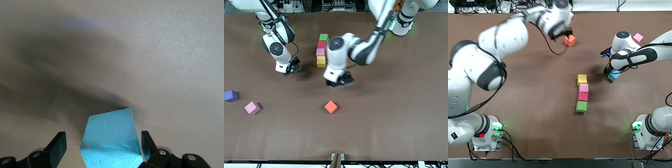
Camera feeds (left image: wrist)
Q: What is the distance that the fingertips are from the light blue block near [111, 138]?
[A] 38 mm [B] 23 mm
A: [A] 38 mm
